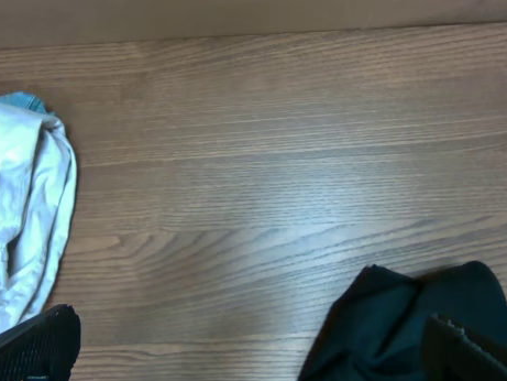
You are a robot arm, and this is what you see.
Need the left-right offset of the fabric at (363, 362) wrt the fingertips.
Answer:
For the fabric at (363, 362): 4.4in to the right.
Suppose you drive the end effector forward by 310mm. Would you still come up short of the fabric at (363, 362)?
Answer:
no
